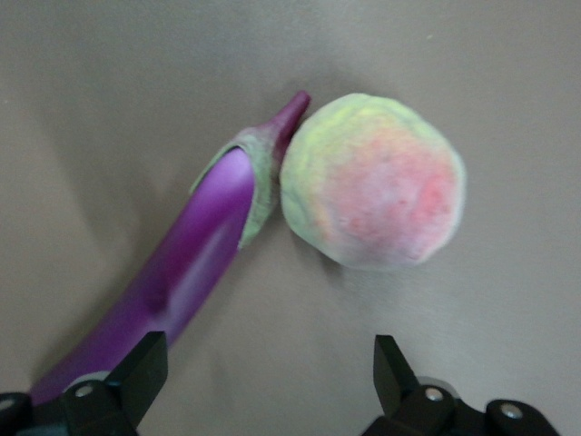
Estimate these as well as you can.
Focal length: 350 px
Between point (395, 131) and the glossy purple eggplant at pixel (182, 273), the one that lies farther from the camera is the glossy purple eggplant at pixel (182, 273).
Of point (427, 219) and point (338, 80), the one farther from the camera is point (338, 80).
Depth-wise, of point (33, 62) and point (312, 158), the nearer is point (312, 158).
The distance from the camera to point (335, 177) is 0.126 m.
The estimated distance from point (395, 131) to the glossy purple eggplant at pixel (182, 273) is 0.113 m.
